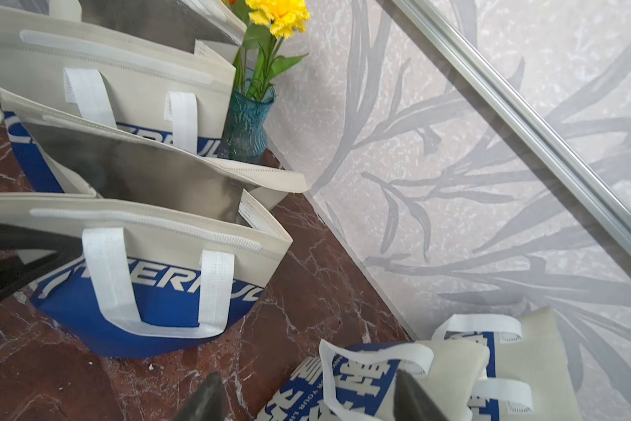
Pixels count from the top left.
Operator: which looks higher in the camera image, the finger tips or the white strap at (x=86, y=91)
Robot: The white strap at (x=86, y=91).
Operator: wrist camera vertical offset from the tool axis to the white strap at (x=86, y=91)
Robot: Up 6.6 cm.
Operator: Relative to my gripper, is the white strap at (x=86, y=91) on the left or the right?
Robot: Left.
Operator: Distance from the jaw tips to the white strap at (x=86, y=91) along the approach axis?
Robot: Approx. 22.1 cm.
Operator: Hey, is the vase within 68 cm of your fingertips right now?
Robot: Yep.
